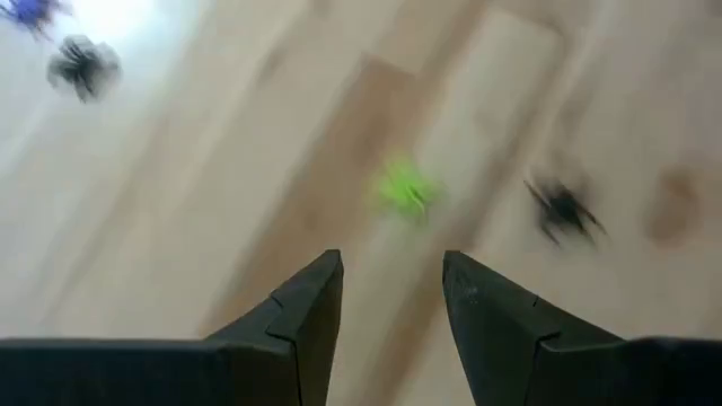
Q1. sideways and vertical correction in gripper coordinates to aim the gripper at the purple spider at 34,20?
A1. 19.2 centimetres left, 8.3 centimetres up

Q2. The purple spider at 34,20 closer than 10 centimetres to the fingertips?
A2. nope

